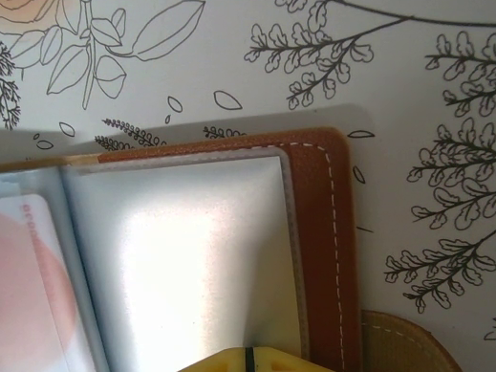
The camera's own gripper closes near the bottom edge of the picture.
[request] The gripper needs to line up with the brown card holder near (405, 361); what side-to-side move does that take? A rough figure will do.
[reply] 3 centimetres to the right
